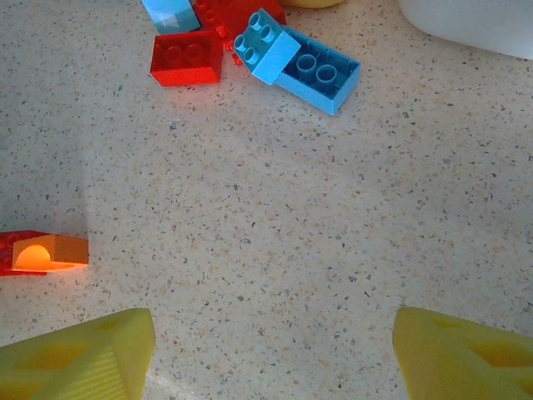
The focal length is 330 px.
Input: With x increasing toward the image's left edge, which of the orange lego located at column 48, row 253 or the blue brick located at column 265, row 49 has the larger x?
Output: the orange lego
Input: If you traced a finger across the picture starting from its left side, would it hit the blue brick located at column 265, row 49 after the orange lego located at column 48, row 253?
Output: yes
